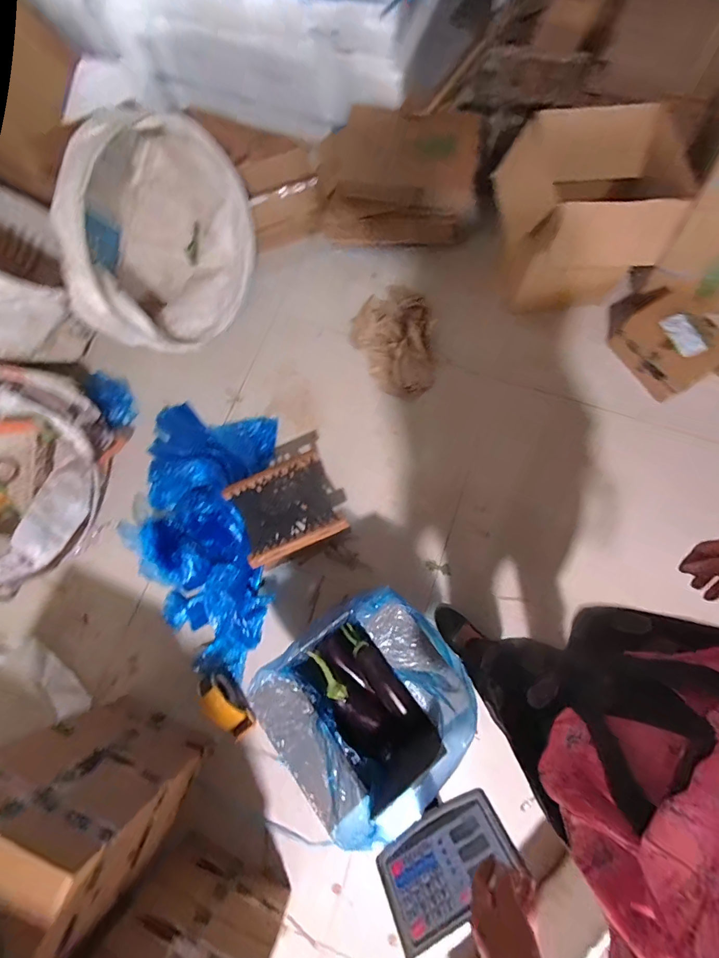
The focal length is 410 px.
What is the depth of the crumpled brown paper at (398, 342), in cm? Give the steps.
Edges: (401, 286), (401, 399)
Real span: about 37.6 cm
Span in the image = 399 - 286 = 113 px
Depth = focal length * real span / span in the image = 410 * 37.6 / 113 = 136.4 cm
